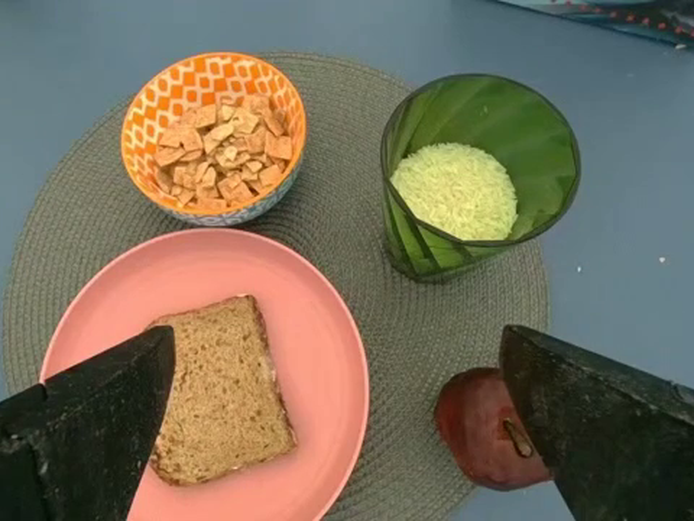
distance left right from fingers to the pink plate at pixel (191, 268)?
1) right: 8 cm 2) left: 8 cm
2

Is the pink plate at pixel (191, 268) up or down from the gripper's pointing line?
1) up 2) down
2

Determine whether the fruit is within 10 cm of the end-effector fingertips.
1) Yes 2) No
2

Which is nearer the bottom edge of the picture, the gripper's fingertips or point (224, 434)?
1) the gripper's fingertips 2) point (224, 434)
2

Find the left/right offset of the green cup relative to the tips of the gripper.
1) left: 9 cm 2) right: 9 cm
2

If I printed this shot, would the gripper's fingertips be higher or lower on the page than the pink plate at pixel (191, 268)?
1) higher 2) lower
2

